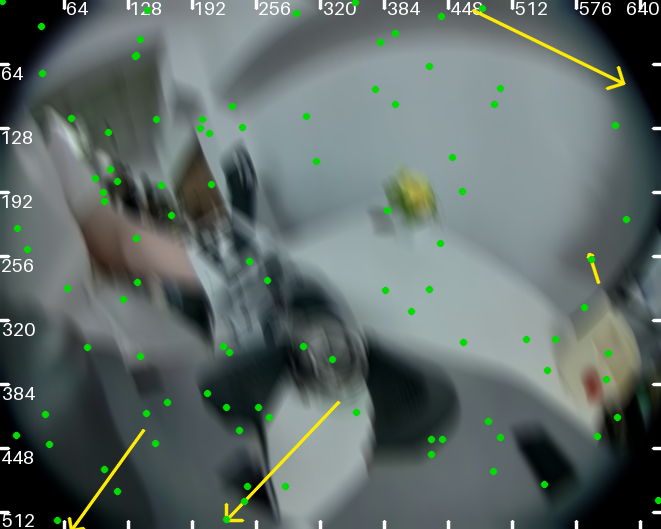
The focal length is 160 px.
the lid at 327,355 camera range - 0.086 m.
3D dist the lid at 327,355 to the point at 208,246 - 0.150 m.
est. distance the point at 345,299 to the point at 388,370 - 0.224 m.
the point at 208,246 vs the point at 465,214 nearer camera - The point at 208,246.
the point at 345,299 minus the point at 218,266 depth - 0.158 m.
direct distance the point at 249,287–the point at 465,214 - 0.697 m.
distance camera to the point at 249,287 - 0.147 m.
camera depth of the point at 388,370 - 0.065 m.
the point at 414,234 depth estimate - 0.355 m.
